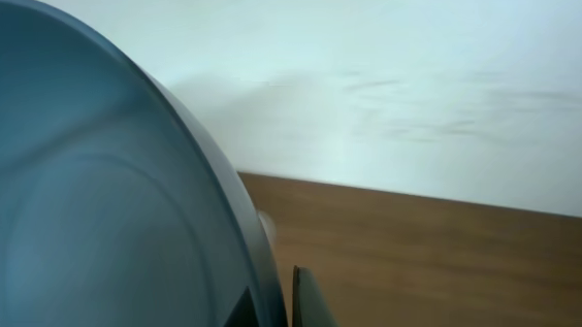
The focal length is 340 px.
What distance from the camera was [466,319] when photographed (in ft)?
1.267

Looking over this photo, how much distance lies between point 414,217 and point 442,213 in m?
0.039

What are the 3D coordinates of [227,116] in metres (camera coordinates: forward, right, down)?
(0.476, -0.091, -0.068)

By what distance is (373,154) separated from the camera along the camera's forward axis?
0.459 m

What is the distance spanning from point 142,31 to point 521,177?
1.633ft

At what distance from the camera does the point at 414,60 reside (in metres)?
0.342

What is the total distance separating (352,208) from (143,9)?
0.376 meters

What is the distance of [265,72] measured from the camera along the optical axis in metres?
0.401

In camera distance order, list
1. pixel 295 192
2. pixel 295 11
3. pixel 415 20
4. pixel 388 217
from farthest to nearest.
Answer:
pixel 295 192, pixel 388 217, pixel 295 11, pixel 415 20

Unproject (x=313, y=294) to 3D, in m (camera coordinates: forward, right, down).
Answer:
(0.077, 0.005, 0.030)

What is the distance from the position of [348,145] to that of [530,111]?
201 mm

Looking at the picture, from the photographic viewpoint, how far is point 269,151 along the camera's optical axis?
51.0 cm

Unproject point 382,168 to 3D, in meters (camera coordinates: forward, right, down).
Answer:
(0.476, 0.127, 0.007)

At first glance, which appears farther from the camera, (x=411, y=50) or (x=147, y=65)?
(x=147, y=65)

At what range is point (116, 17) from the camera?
1.287 ft

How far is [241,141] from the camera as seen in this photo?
510 mm

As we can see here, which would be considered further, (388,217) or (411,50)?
(388,217)

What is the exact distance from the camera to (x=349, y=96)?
1.298 feet

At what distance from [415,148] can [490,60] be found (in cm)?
13.6

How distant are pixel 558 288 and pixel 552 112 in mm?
207

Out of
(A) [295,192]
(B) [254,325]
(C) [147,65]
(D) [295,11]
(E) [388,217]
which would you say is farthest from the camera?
(A) [295,192]

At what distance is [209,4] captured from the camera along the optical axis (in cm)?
35.0
